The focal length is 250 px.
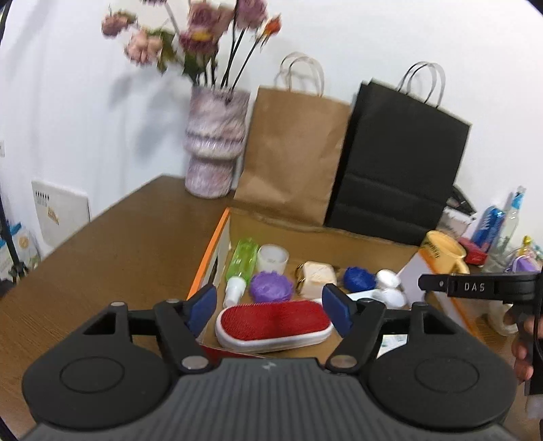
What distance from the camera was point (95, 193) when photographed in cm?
72.6

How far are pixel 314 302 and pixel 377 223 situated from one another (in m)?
0.306

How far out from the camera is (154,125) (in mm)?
600

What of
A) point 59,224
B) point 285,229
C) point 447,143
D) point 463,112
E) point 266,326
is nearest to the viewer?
point 266,326

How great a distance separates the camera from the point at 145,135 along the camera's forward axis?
2.020 ft

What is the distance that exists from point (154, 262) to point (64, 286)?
0.139 m

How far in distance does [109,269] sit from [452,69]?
32.29 inches

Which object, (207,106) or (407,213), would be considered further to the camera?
(407,213)

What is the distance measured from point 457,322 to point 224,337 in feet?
0.965

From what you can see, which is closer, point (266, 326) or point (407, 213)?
point (266, 326)

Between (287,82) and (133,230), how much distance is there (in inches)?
17.59

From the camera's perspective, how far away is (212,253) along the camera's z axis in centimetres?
27.3

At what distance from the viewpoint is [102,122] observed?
60.6 centimetres

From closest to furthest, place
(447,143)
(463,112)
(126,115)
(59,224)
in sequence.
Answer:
1. (447,143)
2. (463,112)
3. (126,115)
4. (59,224)

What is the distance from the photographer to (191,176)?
538mm

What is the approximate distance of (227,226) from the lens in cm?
35.6

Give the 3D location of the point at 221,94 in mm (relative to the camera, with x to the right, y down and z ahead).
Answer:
(-94, -252, 432)

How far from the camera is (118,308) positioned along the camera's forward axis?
0.084 metres

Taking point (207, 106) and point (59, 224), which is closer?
point (207, 106)

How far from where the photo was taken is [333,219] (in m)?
0.530

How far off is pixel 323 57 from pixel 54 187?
1045 millimetres

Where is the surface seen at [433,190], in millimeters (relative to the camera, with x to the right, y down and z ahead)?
(352, -77, 462)

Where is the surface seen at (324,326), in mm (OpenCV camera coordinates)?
(59, 108, 256)
